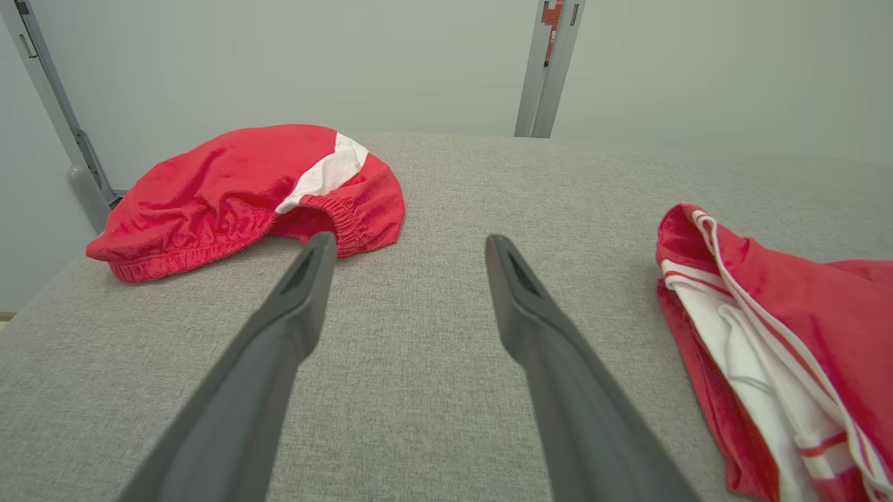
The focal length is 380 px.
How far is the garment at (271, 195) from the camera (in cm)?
29.1
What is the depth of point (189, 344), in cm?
21.9
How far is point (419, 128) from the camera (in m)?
0.796
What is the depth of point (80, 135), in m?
0.841
